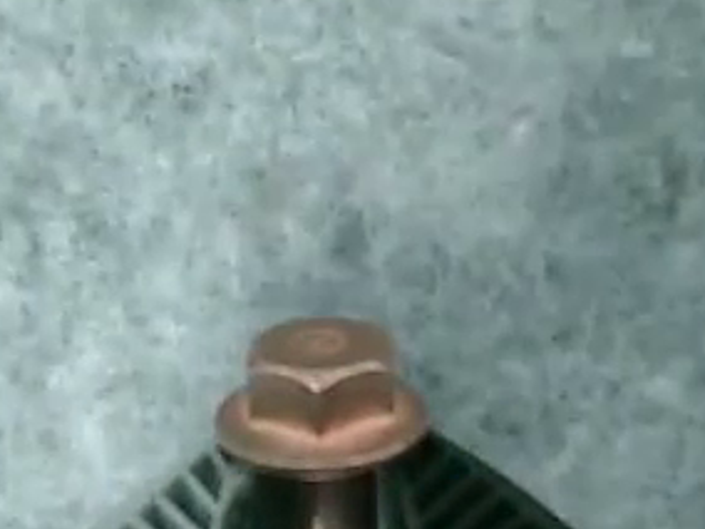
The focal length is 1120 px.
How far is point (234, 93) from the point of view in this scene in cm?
13.1

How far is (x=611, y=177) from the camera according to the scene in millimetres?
130

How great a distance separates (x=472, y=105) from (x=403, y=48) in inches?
0.41

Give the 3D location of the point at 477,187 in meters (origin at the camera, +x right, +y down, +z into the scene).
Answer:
(0.015, -0.009, 0.131)

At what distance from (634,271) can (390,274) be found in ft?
0.094

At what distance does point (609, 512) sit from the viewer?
0.131 metres

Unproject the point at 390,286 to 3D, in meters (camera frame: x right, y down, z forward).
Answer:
(0.005, 0.003, 0.131)

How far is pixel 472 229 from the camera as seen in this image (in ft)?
0.430

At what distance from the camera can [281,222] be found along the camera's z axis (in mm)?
132

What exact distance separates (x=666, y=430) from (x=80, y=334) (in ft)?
0.231

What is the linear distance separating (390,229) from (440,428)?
2.4 cm

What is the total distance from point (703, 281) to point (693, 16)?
0.101 ft

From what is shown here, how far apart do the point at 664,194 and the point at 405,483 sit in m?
0.048

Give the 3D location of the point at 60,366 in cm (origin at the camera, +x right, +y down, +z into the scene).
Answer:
(-3.4, 1.2, 13.4)

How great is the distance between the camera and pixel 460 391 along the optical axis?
13.1cm

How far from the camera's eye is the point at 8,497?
0.443 feet

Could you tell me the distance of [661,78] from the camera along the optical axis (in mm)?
129

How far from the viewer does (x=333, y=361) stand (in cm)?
11.1
